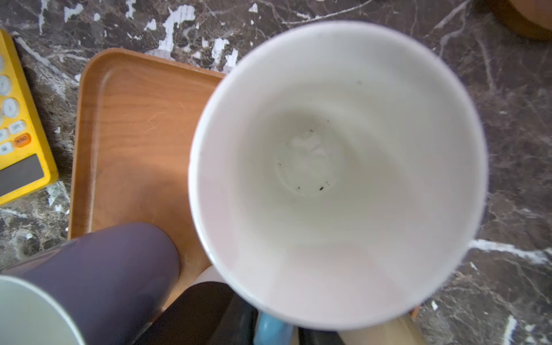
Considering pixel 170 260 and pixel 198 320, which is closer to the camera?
pixel 198 320

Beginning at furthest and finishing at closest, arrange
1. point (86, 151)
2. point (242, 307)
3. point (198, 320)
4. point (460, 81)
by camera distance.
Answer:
point (86, 151)
point (460, 81)
point (198, 320)
point (242, 307)

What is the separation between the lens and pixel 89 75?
0.16 metres

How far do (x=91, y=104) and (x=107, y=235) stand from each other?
0.350ft

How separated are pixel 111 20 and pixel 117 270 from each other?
0.19 metres

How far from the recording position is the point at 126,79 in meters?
0.17

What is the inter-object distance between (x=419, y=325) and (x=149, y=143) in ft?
0.92

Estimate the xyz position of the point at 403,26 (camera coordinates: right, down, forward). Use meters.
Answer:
(0.095, -0.100, 0.141)

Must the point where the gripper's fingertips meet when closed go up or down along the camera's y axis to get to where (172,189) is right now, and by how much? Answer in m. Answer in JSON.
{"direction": "up", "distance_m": 0.037}

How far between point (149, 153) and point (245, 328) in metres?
0.16

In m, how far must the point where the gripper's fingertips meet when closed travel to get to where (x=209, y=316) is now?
0.05

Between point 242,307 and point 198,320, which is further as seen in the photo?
point 198,320

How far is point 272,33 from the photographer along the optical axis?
0.15 m

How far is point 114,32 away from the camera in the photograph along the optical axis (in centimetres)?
16.6

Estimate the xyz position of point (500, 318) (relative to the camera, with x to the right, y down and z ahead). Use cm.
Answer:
(18.8, 11.3, 16.0)

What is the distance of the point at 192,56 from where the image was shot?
161 mm

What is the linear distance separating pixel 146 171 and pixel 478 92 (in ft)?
0.89

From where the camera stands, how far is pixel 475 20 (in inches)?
5.36

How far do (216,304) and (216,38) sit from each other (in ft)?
0.60

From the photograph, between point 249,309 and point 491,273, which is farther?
point 491,273

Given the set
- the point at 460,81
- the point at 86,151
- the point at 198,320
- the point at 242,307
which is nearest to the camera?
the point at 242,307

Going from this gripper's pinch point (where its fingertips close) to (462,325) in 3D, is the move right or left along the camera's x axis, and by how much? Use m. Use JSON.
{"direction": "right", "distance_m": 0.161}

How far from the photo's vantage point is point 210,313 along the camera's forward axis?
116 mm

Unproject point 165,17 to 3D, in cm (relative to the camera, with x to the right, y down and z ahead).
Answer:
(-9.0, -12.0, 16.0)

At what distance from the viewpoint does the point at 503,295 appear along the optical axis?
15.7 centimetres

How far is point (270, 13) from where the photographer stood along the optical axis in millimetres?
151

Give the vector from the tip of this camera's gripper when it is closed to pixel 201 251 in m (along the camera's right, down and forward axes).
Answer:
(-0.066, 0.018, 0.085)
